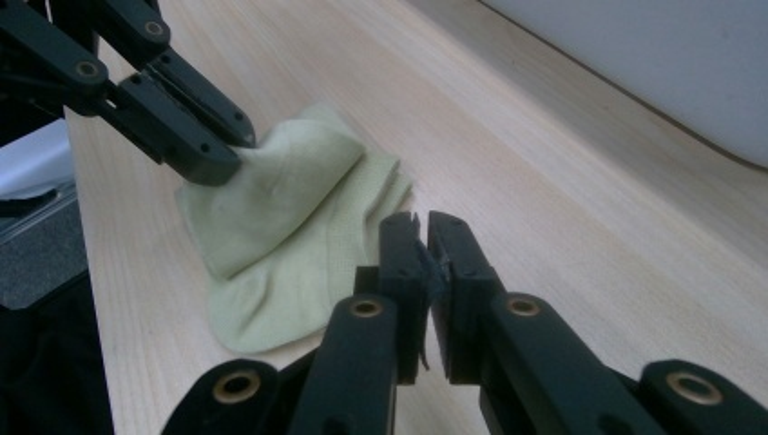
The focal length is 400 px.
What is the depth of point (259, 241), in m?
0.163
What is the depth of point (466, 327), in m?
0.073
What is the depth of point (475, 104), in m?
0.192
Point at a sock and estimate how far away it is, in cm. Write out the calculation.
Location: (290, 218)
Endpoints: (208, 281), (400, 168)
Apparent span = sqrt((400 - 208)**2 + (281 - 168)**2) = 223 px
Real span ~ 9.7 cm
Distance = focal length * real span / apparent span = 400 * 9.7 / 223 = 17.4 cm
